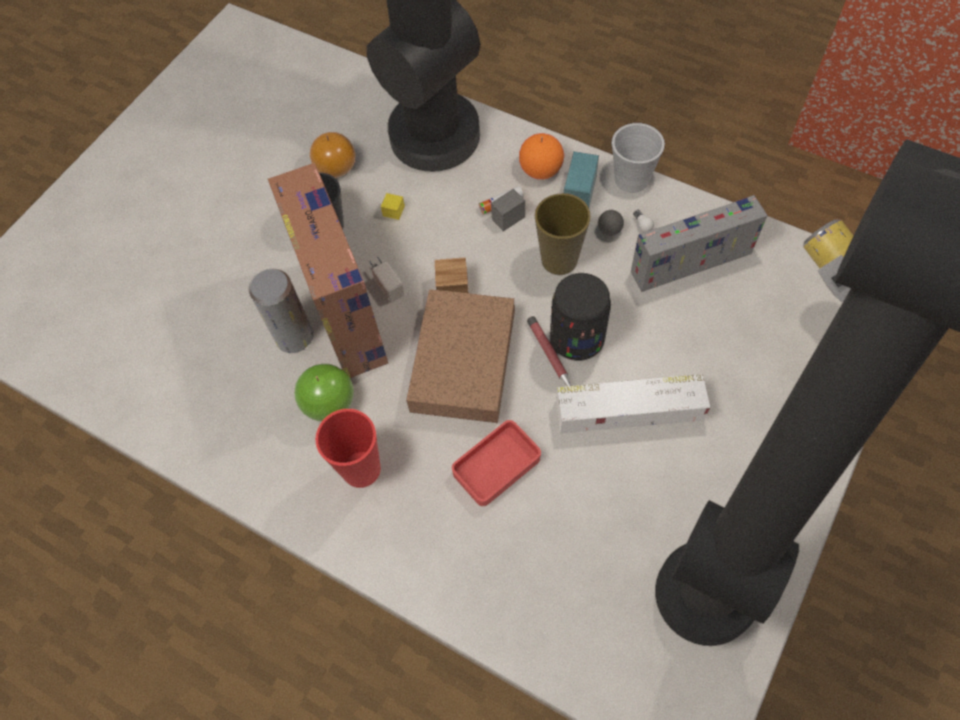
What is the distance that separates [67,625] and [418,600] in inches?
49.71

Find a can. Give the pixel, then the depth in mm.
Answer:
(281, 310), 1053 mm

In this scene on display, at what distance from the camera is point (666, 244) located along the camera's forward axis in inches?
43.29

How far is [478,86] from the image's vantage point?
2572 mm

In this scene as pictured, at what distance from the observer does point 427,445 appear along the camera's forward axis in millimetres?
1083

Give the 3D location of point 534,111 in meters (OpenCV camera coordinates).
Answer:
(0.160, -0.731, 2.517)

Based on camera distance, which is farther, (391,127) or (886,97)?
(886,97)

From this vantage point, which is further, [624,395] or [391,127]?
[391,127]

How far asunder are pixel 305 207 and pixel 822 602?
1.437 metres

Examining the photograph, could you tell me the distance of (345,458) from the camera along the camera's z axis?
106.8 centimetres

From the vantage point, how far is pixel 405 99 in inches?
46.15

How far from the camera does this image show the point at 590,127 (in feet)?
8.133

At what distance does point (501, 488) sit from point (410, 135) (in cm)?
56.1

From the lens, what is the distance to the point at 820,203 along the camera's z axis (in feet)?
7.611

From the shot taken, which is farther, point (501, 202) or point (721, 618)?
point (501, 202)

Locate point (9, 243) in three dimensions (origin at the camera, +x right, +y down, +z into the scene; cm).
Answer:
(-69.2, -17.1, 125.9)

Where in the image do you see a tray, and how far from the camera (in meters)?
(496, 463), 1.064 meters

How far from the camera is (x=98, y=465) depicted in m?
2.060

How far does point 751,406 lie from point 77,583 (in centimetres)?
157.4
